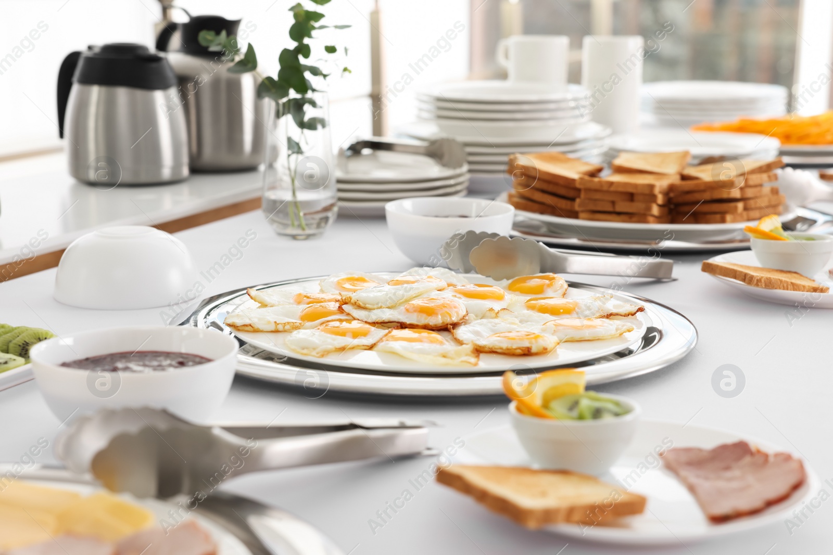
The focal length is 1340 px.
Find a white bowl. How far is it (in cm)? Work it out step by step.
Pixel: (136, 386)
Endpoints: (34, 373), (234, 368)
Size in the image = sqrt((234 - 34)^2 + (373 - 368)^2) = 200 px
True size ≈ 12.9 cm
Distance from the camera = focal length * true size / size in the image = 1340 * 12.9 / 200 = 86.4 cm
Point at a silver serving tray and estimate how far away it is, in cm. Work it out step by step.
Pixel: (352, 380)
Endpoints: (185, 322), (693, 347)
Size in the image = sqrt((693 - 185)^2 + (347 - 322)^2) = 509 px
True size ≈ 37.5 cm
Distance from the camera = focal length * true size / size in the image = 1340 * 37.5 / 509 = 98.7 cm
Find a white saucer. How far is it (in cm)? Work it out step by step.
Pixel: (652, 484)
Endpoints: (454, 459), (816, 494)
Size in the image = sqrt((816 - 454)^2 + (494 - 459)^2) = 364 px
True size ≈ 22.1 cm
Distance from the camera = focal length * true size / size in the image = 1340 * 22.1 / 364 = 81.4 cm
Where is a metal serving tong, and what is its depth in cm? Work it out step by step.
Pixel: (215, 448)
Endpoints: (58, 454), (425, 441)
Size in the image = sqrt((425 - 58)^2 + (454 - 441)^2) = 367 px
True size ≈ 21.4 cm
Distance from the camera = focal length * true size / size in the image = 1340 * 21.4 / 367 = 78.1 cm
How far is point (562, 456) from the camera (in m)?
0.81
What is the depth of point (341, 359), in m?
1.00
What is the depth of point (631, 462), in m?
0.85
